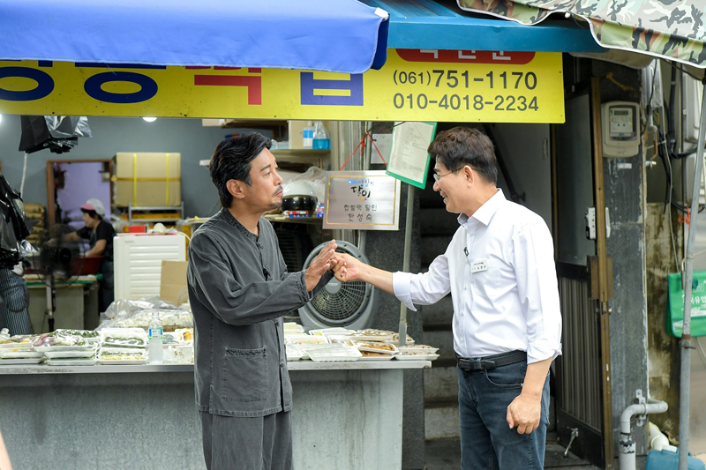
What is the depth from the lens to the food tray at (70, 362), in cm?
367.8
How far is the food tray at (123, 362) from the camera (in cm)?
370.1
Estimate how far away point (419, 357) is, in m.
3.891
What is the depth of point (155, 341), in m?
3.775
